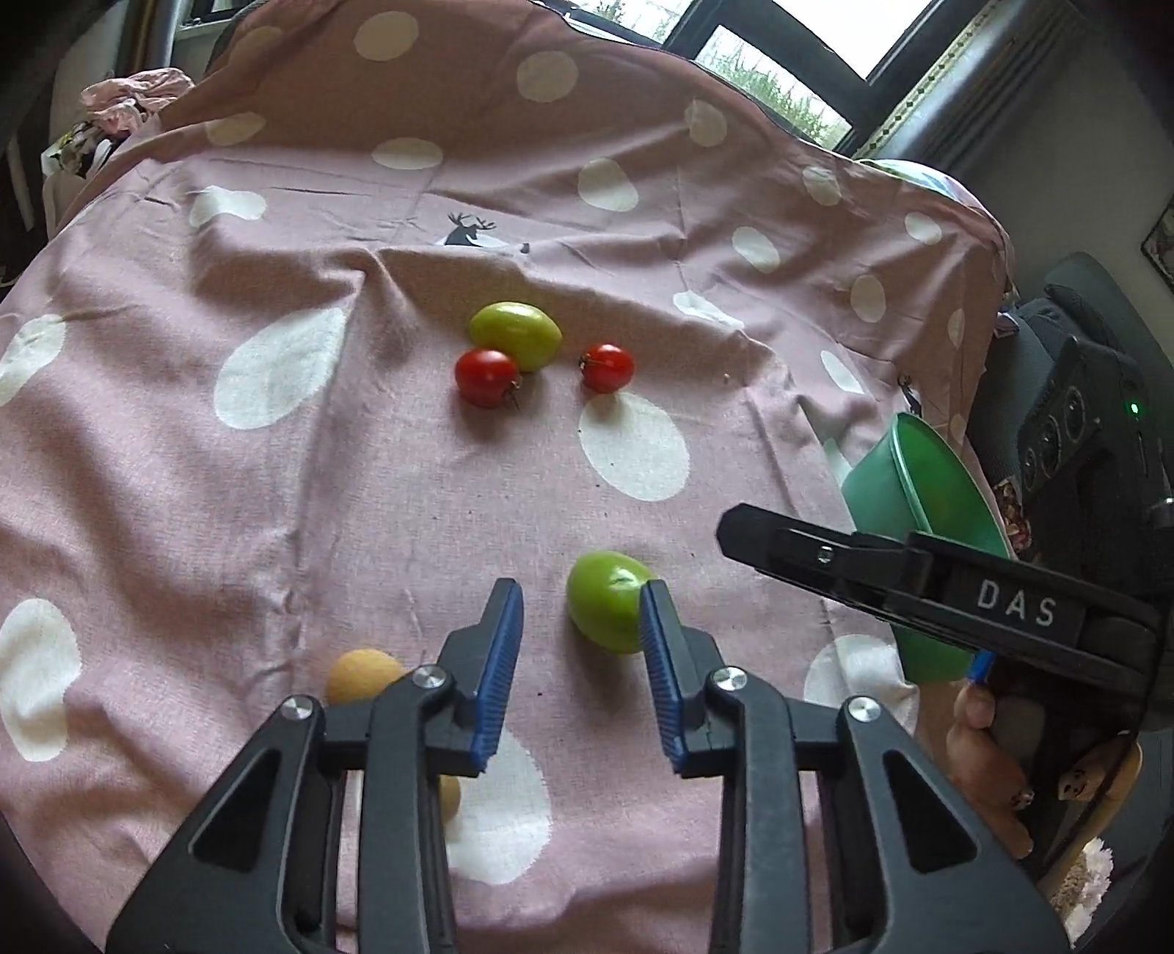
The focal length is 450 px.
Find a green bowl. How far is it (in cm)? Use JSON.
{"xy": [918, 507], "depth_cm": 19.0}
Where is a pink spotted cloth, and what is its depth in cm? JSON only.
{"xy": [221, 514], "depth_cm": 10.9}
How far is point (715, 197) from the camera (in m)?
0.428
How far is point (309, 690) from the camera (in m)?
0.102
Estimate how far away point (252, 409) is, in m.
0.135
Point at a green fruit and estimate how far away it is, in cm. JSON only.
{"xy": [606, 602], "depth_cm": 14.9}
